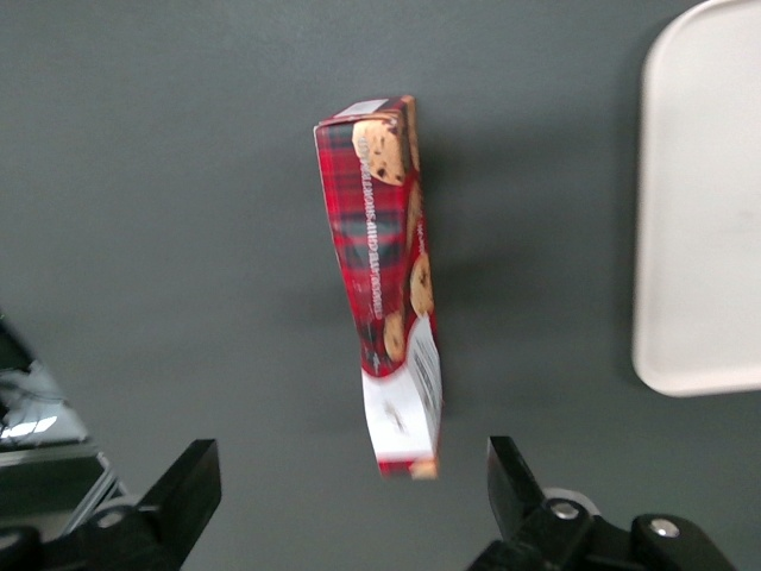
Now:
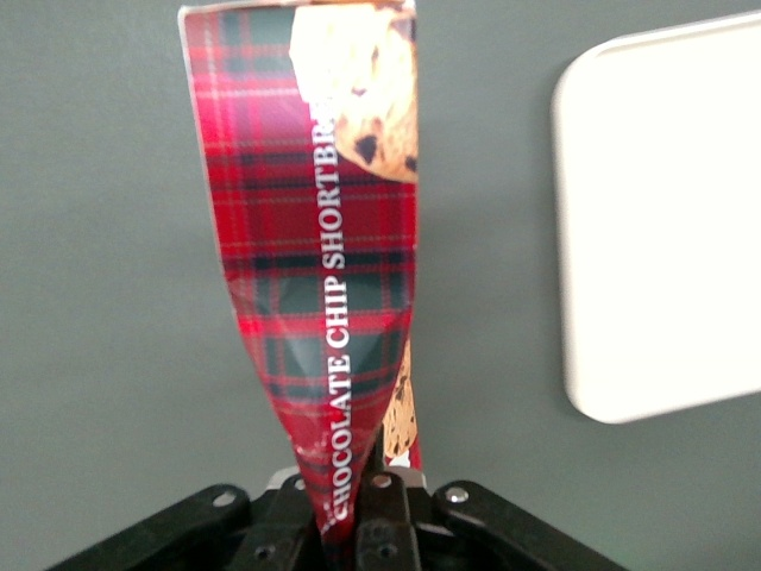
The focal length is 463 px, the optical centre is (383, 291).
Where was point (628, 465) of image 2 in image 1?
[686, 435]
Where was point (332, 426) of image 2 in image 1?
moved
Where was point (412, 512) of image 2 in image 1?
on the gripper
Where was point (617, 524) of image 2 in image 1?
[669, 486]
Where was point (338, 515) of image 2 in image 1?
moved
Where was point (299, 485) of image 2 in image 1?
on the gripper
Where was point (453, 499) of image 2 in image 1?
on the gripper
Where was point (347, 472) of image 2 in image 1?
moved
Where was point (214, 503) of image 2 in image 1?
on the gripper
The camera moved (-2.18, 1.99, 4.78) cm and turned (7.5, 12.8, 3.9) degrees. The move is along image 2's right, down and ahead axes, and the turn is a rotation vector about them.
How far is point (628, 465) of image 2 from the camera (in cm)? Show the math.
In image 1: (686, 435)
Lens distortion: small
Without the rotation = (686, 435) rotated by (-7.5, -12.8, -3.9) degrees = (575, 467)
Disparity in x = 575 - 628 = -53 px
Pixels from centre = 575 - 383 = 192 px
Depth = (focal length * move right - pixels from centre * move ahead) / disparity = (463 * (-2.18) - 192 * 4.78) / (-53) = (-1009.34 - 917.76) / (-53) = -1927.1 / (-53) = 36.4 cm
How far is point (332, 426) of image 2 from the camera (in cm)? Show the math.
In image 1: it moved, so can't triangulate
Depth by eye ≈ 8.8 cm
